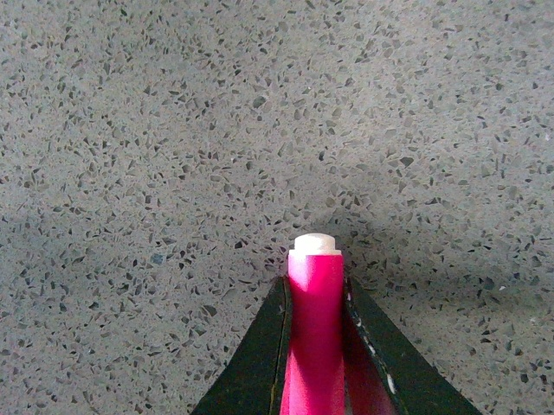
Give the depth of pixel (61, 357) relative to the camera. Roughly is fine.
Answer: Approximately 11 cm.
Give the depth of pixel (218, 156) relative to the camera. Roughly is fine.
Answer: Approximately 11 cm.
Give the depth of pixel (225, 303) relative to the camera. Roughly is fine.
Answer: Approximately 11 cm.
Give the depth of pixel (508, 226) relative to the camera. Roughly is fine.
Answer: Approximately 10 cm.
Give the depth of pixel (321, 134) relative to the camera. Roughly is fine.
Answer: Approximately 11 cm.
